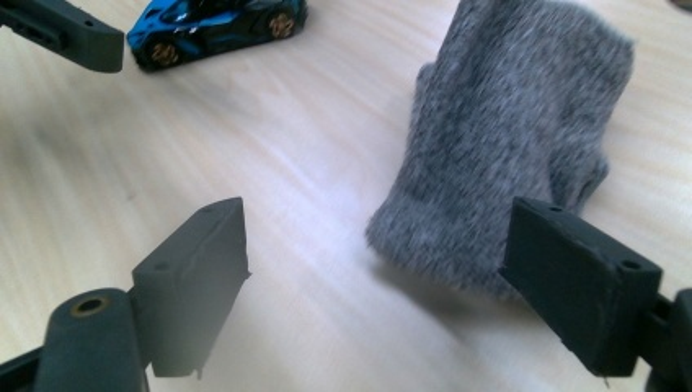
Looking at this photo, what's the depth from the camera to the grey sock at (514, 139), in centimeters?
The grey sock at (514, 139) lies at roughly 13.7 cm from the camera.
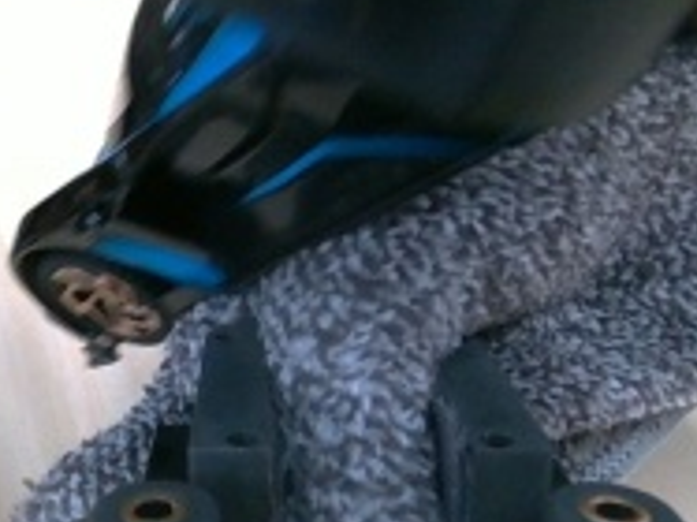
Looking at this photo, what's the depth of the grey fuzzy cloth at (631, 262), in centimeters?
The grey fuzzy cloth at (631, 262) lies at roughly 12.4 cm from the camera.
